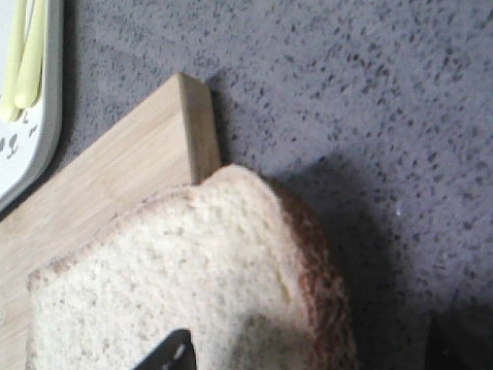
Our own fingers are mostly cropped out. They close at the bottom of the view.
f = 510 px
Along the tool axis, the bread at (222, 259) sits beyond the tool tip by 0.030m.
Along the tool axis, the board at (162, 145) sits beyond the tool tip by 0.100m.
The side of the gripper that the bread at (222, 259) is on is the left.
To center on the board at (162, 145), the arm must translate left.
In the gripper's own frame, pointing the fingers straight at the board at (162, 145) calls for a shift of 0.060m to the left and 0.029m up.
